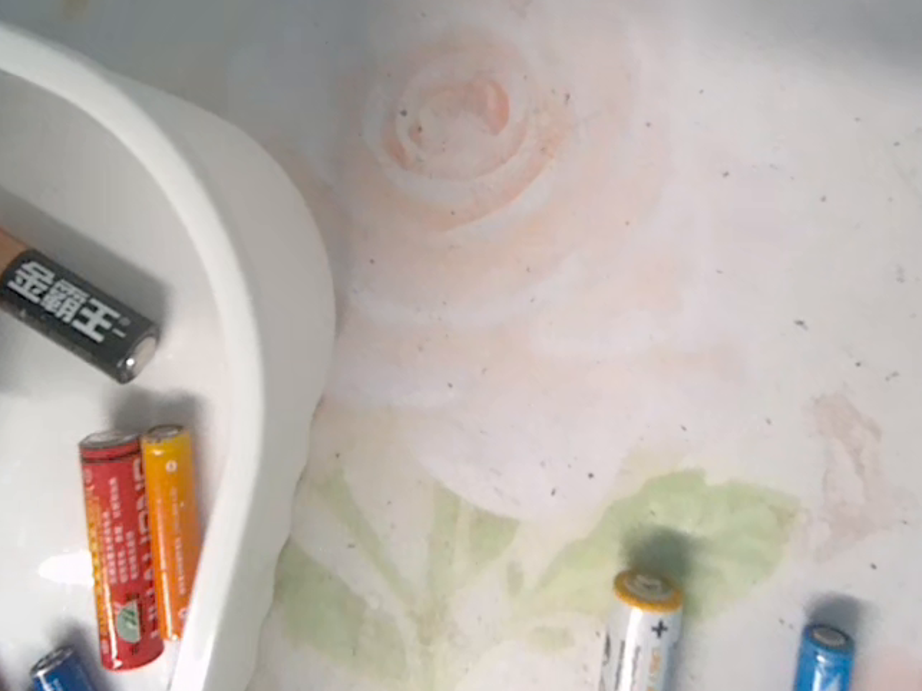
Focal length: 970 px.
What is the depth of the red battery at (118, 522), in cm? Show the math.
Actual size ~ 5.1 cm
Opposite edges: (110, 432), (133, 668)
Size in the image = sqrt((133 - 110)**2 + (668 - 432)**2) = 237 px
Depth = focal length * actual size / size in the image = 970 * 5.1 / 237 = 20.9 cm
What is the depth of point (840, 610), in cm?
19.5
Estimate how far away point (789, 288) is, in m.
0.190
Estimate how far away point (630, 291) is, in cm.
19.6
